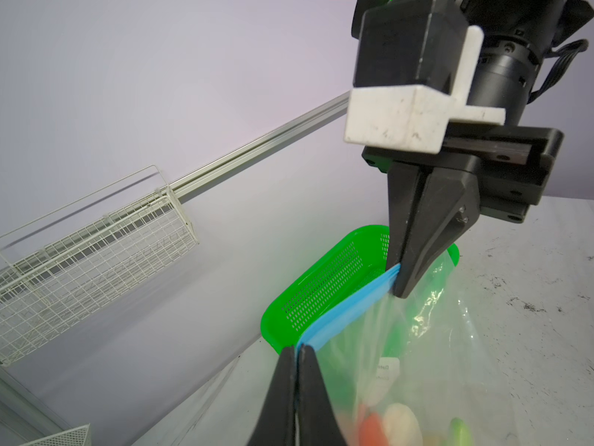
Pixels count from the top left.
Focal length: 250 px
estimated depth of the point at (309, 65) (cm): 58.7
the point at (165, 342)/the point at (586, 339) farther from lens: point at (165, 342)
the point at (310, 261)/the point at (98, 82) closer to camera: point at (98, 82)
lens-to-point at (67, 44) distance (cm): 40.0
